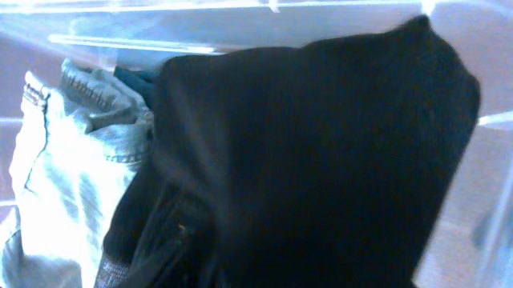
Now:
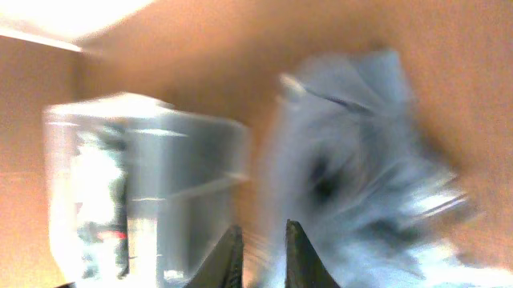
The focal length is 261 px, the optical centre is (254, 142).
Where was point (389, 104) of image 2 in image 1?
out of view
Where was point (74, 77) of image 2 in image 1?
out of view
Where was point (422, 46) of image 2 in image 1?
out of view
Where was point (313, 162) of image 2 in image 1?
out of view
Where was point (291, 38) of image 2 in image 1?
out of view
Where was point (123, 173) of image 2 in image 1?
[129, 180]
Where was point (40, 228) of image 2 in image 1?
out of view
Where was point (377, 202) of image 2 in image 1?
out of view
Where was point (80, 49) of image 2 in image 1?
out of view
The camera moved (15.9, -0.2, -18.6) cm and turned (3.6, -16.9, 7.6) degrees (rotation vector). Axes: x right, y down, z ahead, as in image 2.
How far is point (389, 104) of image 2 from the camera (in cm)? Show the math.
Match in image 1: out of view, so can't triangulate
Estimated depth ≈ 21.9 cm
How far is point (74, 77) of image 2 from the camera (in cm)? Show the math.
Match in image 1: out of view, so can't triangulate
Estimated depth ≈ 89.3 cm
